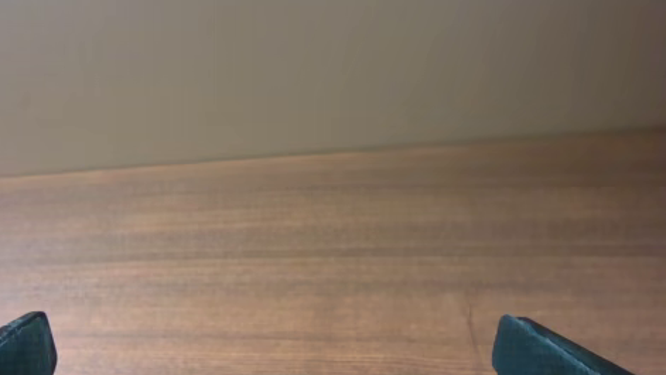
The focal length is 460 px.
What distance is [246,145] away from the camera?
2.042 ft

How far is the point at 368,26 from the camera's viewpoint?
1.765 feet

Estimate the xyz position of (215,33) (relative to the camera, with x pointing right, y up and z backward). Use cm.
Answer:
(-14.5, 19.0, -54.5)

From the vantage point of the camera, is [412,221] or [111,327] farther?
[412,221]

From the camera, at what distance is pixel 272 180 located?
1.867ft

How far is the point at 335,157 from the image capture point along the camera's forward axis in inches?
24.02

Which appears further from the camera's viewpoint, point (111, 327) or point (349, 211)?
point (349, 211)

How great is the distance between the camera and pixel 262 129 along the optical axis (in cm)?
61.0

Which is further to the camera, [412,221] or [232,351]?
[412,221]

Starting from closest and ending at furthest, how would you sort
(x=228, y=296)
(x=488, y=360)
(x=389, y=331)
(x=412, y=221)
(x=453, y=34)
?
(x=488, y=360) < (x=389, y=331) < (x=228, y=296) < (x=412, y=221) < (x=453, y=34)

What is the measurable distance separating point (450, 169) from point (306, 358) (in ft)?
1.019

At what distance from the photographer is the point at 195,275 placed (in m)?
0.415

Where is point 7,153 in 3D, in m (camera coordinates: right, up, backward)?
(-0.493, 0.051, -0.642)

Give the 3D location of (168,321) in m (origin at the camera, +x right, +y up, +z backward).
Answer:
(-0.134, -0.110, -0.366)

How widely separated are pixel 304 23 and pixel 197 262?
30.3 centimetres

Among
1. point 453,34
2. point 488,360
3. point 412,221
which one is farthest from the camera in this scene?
point 453,34

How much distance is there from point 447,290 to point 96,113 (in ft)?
1.675

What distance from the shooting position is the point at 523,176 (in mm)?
527

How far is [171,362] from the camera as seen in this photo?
1.076 ft

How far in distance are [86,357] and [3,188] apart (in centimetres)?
43.1

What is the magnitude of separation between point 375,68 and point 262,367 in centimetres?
37.7

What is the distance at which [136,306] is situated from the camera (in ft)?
1.259

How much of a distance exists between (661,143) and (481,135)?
0.633ft
